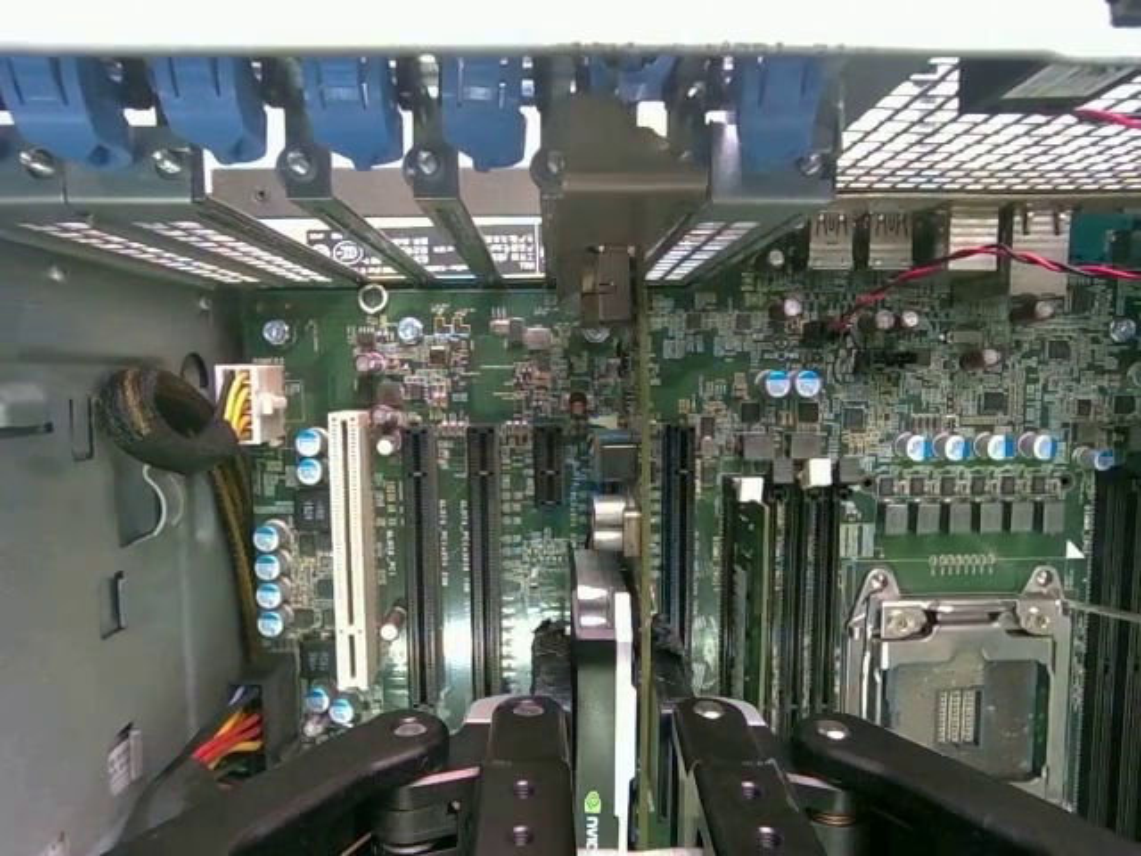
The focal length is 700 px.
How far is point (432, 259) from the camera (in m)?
0.179
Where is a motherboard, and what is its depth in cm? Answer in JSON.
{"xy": [878, 485], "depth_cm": 22.8}
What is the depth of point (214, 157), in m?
0.110
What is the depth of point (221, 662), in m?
0.216
